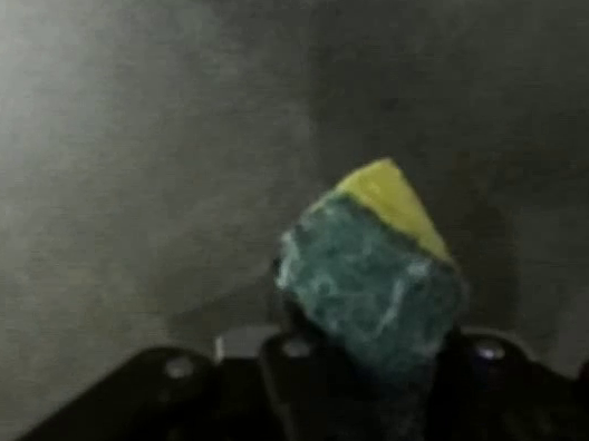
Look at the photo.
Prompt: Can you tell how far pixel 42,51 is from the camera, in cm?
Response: 18.4 centimeters

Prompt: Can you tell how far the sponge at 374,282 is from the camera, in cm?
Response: 13.8 centimeters

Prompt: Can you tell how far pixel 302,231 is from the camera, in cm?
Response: 14.2 centimeters

